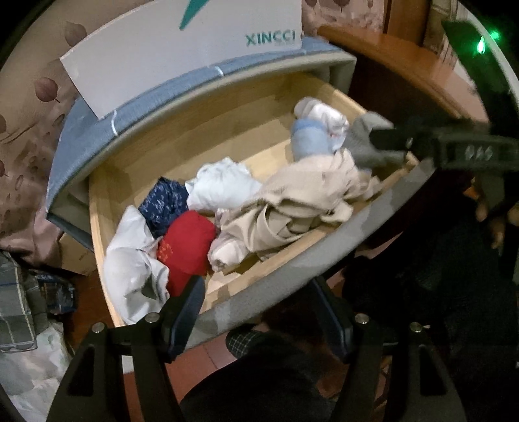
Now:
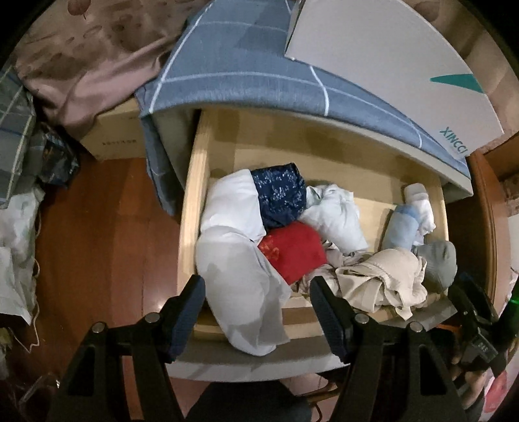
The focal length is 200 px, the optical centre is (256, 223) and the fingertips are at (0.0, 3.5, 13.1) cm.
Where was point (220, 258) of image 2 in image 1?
[109, 273]
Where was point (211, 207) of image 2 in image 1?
[108, 245]
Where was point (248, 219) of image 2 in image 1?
[131, 237]
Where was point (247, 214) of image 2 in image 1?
[130, 234]
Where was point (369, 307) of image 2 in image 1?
[271, 238]
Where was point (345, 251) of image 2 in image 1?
[237, 207]
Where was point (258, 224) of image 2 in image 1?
[142, 236]
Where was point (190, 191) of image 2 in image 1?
[94, 243]
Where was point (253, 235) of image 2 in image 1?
[139, 245]
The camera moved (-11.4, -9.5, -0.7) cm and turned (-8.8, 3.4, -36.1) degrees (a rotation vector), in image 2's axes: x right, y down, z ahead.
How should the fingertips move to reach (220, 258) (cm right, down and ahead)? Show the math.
In image 1: (109, 273)
Lens distortion: too large to triangulate
Depth by eye ~ 14.2 cm
Right of the camera = (x - centre x) * depth / focal length = (220 - 256) * 14.2 / 200 = -2.6 cm
Down from the camera = (y - centre y) * depth / focal length = (258 - 223) * 14.2 / 200 = 2.5 cm
From the fingertips = (right, down, depth) - fingertips = (-2.6, 2.5, 14.2) - (0.0, 3.5, 13.1) = (-2.6, -1.0, 1.1) cm
Between the fingers? maybe
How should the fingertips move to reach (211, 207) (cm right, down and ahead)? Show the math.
In image 1: (108, 245)
Lens distortion: too large to triangulate
Depth by eye ~ 17.3 cm
Right of the camera = (x - centre x) * depth / focal length = (211 - 256) * 17.3 / 200 = -3.9 cm
Down from the camera = (y - centre y) * depth / focal length = (207 - 223) * 17.3 / 200 = -1.4 cm
From the fingertips = (right, down, depth) - fingertips = (-3.9, -1.4, 17.3) - (0.0, 3.5, 13.1) = (-3.9, -4.9, 4.2) cm
Between the fingers? no
